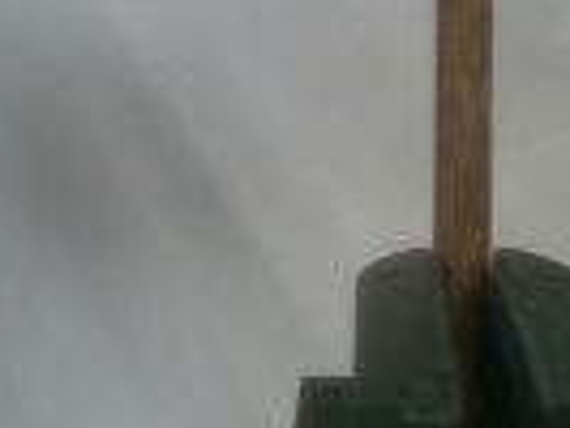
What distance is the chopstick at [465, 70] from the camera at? The depth is 0.086 m.
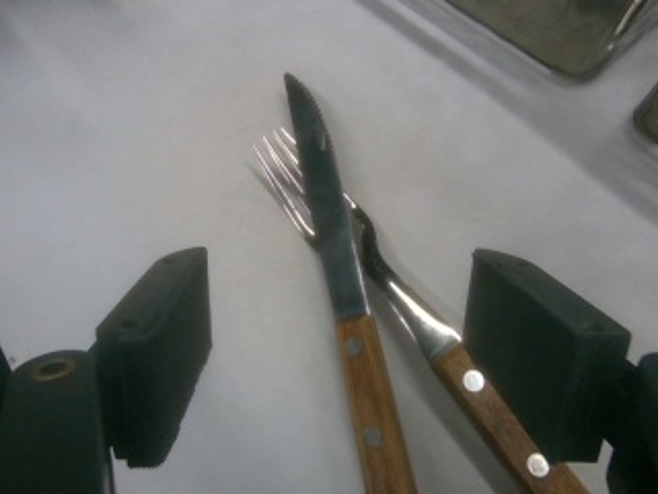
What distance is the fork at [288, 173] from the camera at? The depth is 0.185 m.
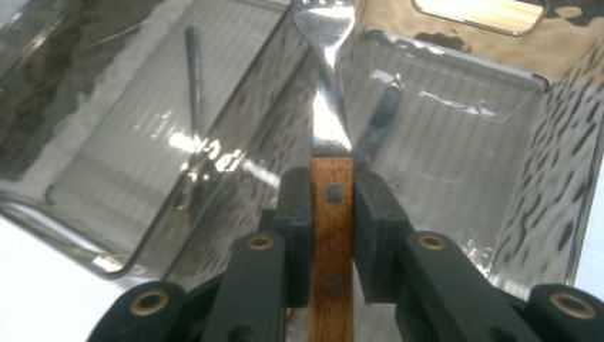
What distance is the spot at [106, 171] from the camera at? The depth is 0.251 m.
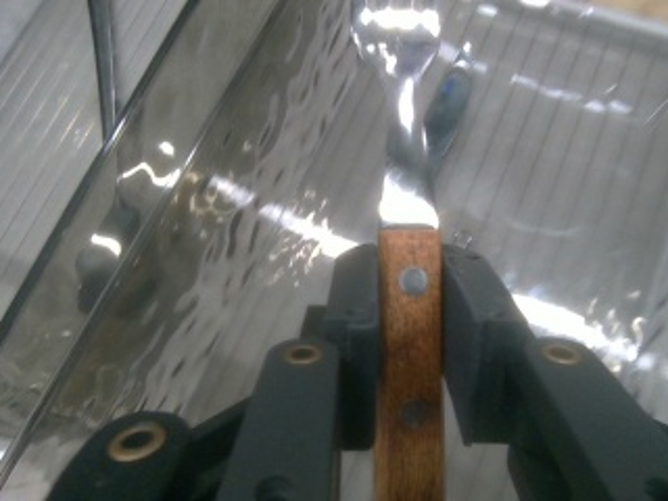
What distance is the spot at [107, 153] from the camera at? The depth is 0.128 m.
